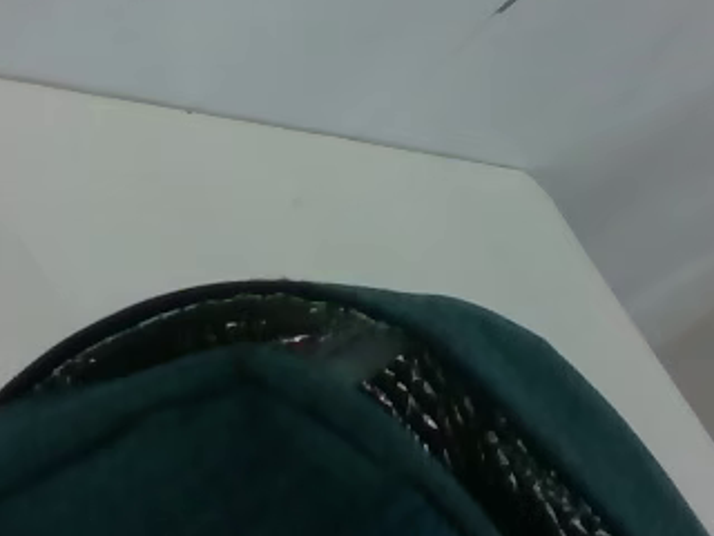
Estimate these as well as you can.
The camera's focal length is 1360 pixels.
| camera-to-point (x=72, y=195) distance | 50.4 cm |
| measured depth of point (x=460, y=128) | 78.4 cm |
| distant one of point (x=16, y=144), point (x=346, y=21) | Point (x=346, y=21) |
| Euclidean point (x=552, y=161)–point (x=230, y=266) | 40.5 cm |
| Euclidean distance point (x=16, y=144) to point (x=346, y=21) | 17.4 cm |
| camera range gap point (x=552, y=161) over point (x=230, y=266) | 35.4 cm |
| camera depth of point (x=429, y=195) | 76.4 cm |
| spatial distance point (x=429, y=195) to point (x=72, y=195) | 29.9 cm |
